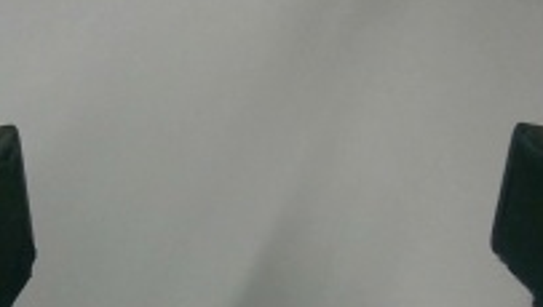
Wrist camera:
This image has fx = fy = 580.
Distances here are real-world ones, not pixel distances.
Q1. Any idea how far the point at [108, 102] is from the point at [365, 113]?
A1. Roughly 0.091 meters in a straight line.

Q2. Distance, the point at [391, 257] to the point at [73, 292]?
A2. Straight line: 0.098 meters.

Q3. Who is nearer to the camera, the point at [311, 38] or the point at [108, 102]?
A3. The point at [108, 102] is closer to the camera.

